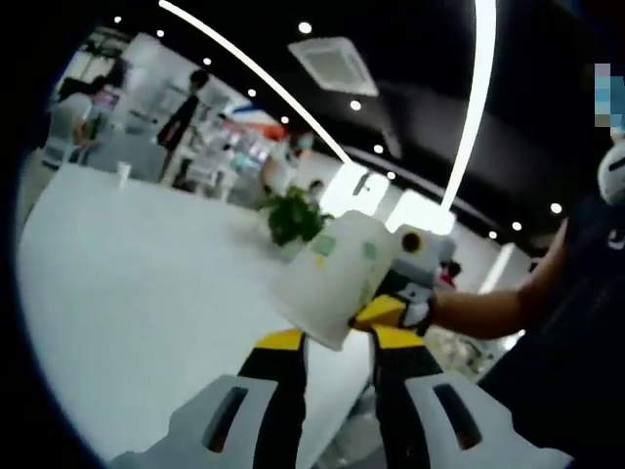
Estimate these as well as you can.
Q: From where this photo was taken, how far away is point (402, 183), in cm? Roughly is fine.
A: I'd estimate 539 cm.
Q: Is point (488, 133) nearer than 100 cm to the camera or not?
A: No.
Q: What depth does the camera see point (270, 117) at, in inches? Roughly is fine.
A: Somewhere near 190 in.
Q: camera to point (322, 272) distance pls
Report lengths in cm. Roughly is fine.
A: The camera is 12 cm from point (322, 272).
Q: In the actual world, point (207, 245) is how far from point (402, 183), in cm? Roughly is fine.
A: About 555 cm.
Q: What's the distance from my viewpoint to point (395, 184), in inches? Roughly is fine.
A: I'd estimate 216 in.
